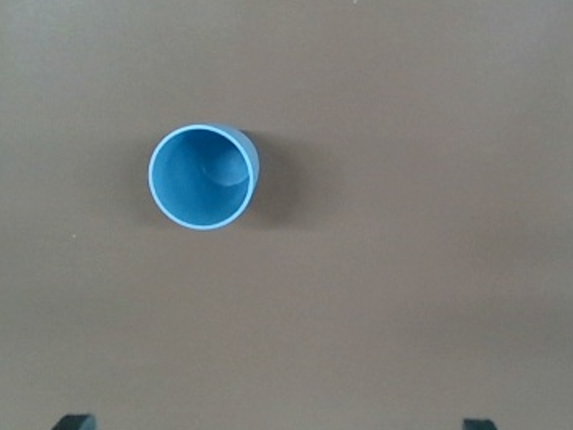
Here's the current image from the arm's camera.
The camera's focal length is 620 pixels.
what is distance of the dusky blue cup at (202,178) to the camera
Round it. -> Maybe 0.56 metres.
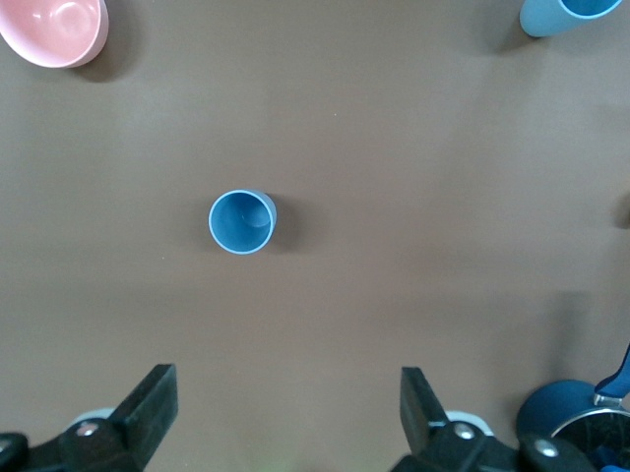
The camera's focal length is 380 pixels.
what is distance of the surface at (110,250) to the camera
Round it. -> Maybe 0.58 metres.
